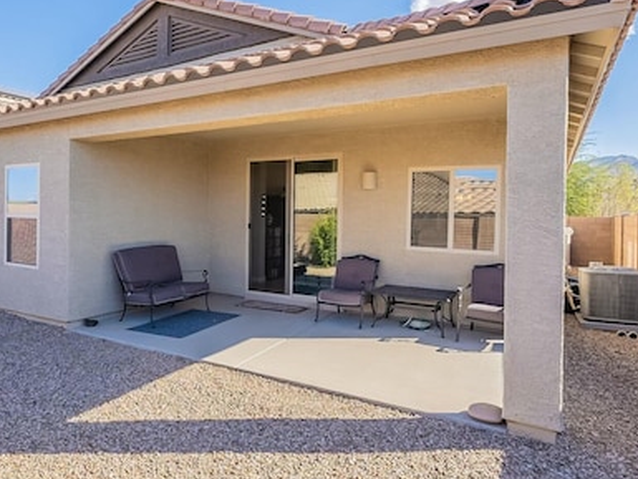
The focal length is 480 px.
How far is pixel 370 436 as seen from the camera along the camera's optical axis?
14.0ft

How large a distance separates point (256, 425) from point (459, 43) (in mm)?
3769

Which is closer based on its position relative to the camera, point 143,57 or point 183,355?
point 183,355

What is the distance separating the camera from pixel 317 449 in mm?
3964

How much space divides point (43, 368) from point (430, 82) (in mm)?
5369

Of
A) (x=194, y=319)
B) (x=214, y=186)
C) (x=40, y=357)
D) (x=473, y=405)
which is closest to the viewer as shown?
(x=473, y=405)

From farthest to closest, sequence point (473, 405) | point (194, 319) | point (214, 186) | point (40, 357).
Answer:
point (214, 186) > point (194, 319) > point (40, 357) > point (473, 405)

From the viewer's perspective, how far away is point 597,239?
16.1m

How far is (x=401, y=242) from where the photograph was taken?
862cm

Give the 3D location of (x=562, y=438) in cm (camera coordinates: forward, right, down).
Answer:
(446, 201, 166)

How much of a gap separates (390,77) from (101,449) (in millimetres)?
4154

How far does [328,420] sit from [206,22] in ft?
28.2

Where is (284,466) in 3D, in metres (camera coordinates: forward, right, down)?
(3.67, -0.28, 1.70)

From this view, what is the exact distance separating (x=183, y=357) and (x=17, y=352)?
7.47ft

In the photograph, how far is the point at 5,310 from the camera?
788cm

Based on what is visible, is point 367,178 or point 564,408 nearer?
point 564,408

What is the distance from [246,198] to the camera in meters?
9.80

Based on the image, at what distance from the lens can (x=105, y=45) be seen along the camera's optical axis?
10.7 metres

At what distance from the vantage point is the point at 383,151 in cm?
867

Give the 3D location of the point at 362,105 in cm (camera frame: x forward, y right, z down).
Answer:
(483, 41, -136)

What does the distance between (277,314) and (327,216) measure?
2.12 meters

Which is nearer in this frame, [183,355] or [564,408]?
[564,408]

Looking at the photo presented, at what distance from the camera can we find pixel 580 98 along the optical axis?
21.0 ft
